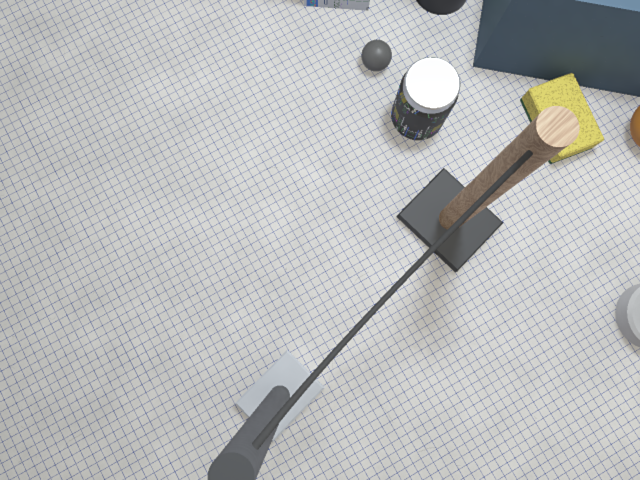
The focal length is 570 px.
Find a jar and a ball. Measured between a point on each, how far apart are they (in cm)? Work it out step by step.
Jar: at (425, 98), depth ≈ 63.4 cm
Ball: at (376, 55), depth ≈ 71.2 cm
Difference across the image ≈ 8.7 cm
Depth difference = 71.2 - 63.4 = 7.8 cm
Distance = sqrt(difference across the image^2 + depth difference^2) = sqrt(8.7^2 + 7.8^2) = 11.7 cm
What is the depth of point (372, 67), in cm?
72.3
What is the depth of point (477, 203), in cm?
44.1
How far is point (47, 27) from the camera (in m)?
0.756
